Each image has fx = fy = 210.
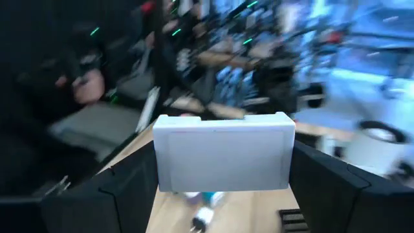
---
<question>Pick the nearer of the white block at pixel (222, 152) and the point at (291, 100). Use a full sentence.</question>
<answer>The white block at pixel (222, 152) and the point at (291, 100) differ in depth, and the closer of them is the white block at pixel (222, 152).</answer>
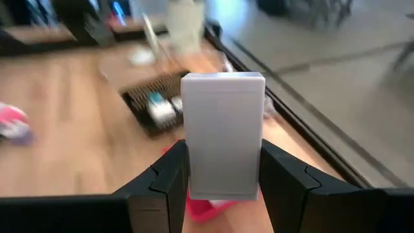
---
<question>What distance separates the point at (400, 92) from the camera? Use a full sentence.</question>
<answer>The camera depth at the point at (400, 92) is 200.7 centimetres.</answer>
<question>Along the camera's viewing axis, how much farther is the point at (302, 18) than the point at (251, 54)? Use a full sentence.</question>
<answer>The point at (302, 18) is farther from the camera than the point at (251, 54) by 82.4 centimetres.</answer>
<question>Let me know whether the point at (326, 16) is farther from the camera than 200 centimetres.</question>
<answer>Yes</answer>
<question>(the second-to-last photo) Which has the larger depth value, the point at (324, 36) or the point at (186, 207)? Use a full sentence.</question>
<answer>Of the point at (324, 36) and the point at (186, 207), the camera is farther from the point at (324, 36).</answer>
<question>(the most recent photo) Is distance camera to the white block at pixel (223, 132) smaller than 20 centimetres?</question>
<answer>Yes</answer>
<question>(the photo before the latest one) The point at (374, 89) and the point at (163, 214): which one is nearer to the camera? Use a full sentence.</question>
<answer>Out of the point at (374, 89) and the point at (163, 214), closest to the camera is the point at (163, 214).</answer>
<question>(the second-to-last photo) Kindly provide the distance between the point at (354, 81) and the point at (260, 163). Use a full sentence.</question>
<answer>The estimated distance from the point at (260, 163) to the point at (354, 81) is 468.8 centimetres.</answer>
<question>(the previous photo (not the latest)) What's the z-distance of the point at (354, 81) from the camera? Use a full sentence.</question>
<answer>Seen from the camera, the point at (354, 81) lies at a depth of 386.4 centimetres.</answer>
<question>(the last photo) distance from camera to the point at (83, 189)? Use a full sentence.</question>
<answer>The camera is separated from the point at (83, 189) by 31.6 centimetres.</answer>
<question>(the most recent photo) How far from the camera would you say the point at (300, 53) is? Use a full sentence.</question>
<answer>In camera coordinates, the point at (300, 53) has a depth of 242.6 centimetres.</answer>
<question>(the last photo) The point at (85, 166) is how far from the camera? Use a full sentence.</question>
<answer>By my estimate, the point at (85, 166) is 34.3 centimetres from the camera.</answer>
